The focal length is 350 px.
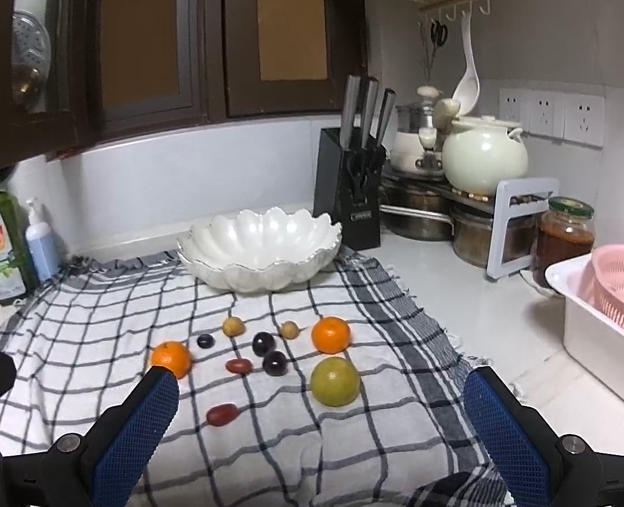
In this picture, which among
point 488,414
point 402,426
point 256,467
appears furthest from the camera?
point 402,426

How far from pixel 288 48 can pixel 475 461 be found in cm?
84.6

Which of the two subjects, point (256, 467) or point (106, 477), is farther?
point (256, 467)

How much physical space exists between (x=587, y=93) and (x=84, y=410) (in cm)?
85.7

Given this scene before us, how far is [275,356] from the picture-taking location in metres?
0.364

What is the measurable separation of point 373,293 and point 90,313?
452 millimetres

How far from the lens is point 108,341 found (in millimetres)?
420

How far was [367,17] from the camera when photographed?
733 mm

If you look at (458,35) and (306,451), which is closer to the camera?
(306,451)

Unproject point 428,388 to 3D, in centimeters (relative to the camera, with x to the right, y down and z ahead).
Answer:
(11.7, 13.7, 32.5)

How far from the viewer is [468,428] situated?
0.269 meters

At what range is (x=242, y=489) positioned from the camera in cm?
23.3

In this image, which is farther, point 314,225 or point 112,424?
point 314,225

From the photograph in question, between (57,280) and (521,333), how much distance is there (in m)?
0.806

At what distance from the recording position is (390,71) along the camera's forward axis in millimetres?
744

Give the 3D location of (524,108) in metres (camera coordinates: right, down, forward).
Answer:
(0.417, -0.292, 0.560)

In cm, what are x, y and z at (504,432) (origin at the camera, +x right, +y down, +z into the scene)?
(5.3, 4.9, 7.7)

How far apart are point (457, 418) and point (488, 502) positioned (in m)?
0.097

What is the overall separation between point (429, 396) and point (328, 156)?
454 millimetres

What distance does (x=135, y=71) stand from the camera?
68.2 cm

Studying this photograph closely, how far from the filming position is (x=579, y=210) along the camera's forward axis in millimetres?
416

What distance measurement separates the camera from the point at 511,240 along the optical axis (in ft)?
1.661

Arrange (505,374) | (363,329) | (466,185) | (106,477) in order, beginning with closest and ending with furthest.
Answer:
(106,477) → (505,374) → (363,329) → (466,185)
